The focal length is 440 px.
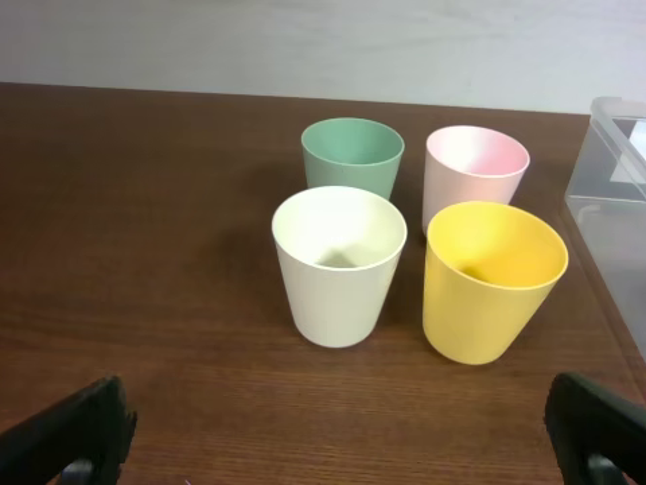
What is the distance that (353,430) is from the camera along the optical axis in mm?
247

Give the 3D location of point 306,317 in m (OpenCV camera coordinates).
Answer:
(-0.010, 0.047, 0.273)

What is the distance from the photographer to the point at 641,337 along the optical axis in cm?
28.7

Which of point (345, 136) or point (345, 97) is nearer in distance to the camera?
point (345, 136)

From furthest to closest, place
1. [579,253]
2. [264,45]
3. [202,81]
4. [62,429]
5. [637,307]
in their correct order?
[202,81] → [264,45] → [579,253] → [637,307] → [62,429]

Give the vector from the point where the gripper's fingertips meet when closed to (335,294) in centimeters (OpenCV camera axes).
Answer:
(0.4, -0.5, 14.8)

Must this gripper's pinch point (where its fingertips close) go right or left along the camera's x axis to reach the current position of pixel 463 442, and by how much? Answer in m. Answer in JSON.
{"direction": "right", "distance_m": 0.076}

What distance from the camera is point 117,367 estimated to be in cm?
27.9

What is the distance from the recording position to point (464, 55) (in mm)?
551

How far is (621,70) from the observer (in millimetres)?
539

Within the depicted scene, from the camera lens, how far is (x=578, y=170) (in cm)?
39.2

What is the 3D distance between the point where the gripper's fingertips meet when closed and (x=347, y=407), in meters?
0.17

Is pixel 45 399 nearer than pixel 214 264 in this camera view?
Yes

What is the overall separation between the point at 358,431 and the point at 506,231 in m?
0.15

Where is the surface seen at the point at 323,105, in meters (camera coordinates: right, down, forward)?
(0.002, -0.183, 0.587)

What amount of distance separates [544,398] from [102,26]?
2.130 ft

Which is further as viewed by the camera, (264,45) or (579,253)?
(264,45)

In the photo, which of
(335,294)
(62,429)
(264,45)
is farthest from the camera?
(264,45)

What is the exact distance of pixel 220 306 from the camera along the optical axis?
1.045ft

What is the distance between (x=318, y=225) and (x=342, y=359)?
0.291ft

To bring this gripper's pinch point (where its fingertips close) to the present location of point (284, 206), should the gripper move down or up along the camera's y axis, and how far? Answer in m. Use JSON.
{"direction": "up", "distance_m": 0.056}

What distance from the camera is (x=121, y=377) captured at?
0.27 m

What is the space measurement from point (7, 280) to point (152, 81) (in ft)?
1.24

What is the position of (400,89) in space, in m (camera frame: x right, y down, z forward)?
(0.105, -0.206, 0.586)

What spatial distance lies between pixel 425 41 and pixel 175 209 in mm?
374

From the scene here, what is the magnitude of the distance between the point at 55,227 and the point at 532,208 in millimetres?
435

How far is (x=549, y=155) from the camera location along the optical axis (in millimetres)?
491
